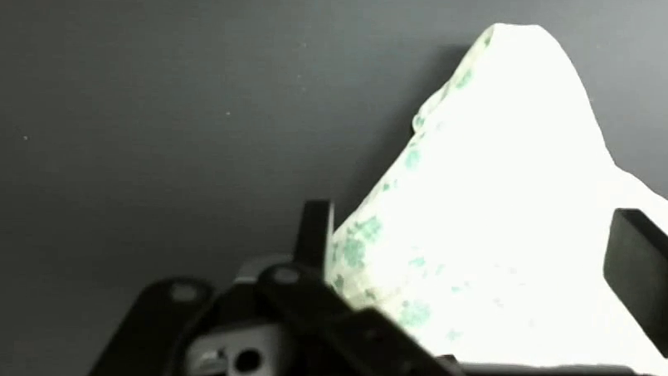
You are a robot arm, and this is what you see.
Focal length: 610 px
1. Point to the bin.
I don't see any bin in this image.
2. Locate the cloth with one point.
(524, 194)
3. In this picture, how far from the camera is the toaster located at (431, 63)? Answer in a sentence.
This image doesn't seem to have a toaster in it.
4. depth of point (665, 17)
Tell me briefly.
Close to 27.0 cm.
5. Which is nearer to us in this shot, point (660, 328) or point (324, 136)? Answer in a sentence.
Point (660, 328) is in front.
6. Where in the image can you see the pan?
This photo doesn't show any pan.
